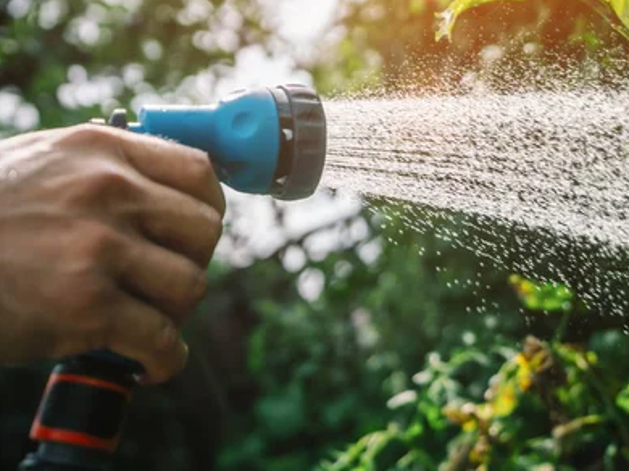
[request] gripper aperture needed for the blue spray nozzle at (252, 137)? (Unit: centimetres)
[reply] 5.7 cm
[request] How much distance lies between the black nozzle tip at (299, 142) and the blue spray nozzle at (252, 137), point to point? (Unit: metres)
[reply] 0.026 m
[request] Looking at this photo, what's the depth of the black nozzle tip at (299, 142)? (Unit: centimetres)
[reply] 74.6 cm
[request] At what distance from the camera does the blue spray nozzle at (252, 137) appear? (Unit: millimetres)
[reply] 738 mm
